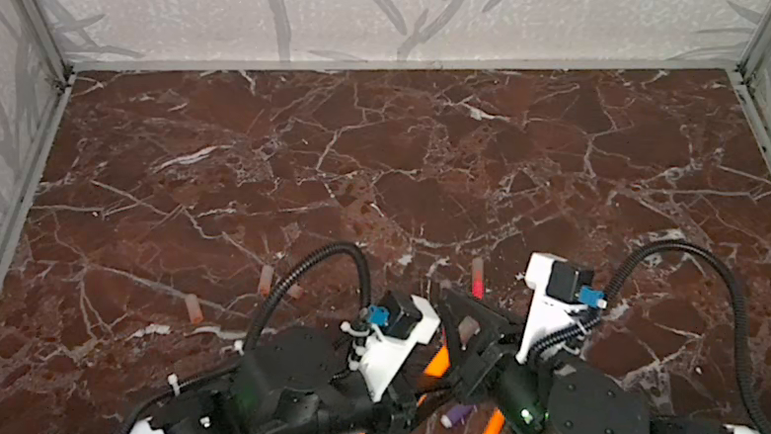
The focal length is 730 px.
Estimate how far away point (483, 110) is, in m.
1.183
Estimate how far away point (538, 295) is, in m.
0.610
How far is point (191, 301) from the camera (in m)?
0.957
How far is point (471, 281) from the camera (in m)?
0.981
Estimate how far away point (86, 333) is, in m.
0.935
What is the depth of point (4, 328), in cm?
94.6
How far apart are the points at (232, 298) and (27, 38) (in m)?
0.556
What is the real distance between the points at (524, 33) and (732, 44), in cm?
36.4
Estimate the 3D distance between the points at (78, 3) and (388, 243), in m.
0.636
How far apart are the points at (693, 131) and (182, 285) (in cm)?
81.4
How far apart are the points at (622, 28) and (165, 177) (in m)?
0.788
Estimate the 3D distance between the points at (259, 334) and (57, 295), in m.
0.528
